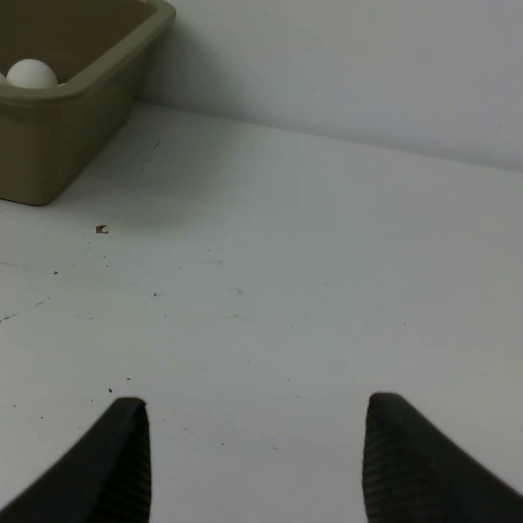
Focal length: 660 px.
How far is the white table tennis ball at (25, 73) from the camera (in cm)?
50.2
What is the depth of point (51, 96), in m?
0.36
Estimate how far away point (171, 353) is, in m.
0.34
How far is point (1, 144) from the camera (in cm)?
40.4
